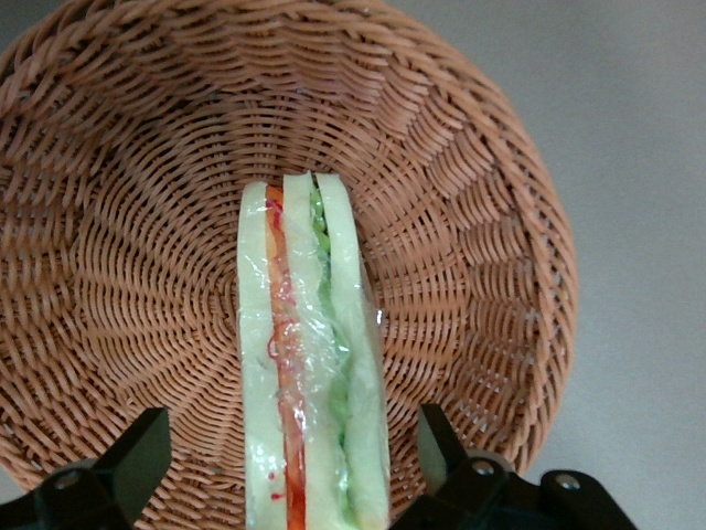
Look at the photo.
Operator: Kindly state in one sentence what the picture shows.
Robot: The picture shows a wrapped sandwich lying in a round wicker basket, with black gripper fingers at the bottom of the view.
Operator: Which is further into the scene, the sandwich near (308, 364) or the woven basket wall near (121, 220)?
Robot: the woven basket wall
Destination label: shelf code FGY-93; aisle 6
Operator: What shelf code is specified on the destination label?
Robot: Shelf code FGY-93
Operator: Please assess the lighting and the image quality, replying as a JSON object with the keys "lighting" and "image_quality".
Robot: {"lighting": "soft and fairly even, with small reflections on the clear wrapping", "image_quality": "slightly soft and grainy, but the main contents are clearly recognisable"}
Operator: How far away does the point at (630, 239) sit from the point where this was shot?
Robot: 230 millimetres
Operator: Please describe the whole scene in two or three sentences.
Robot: A round, brown woven basket rests on a plain grey surface and holds a sandwich in clear wrapping. The sandwich has pale bread with layers of red-orange and green filling. Two black gripper fingers are visible at the lower edge of the image.
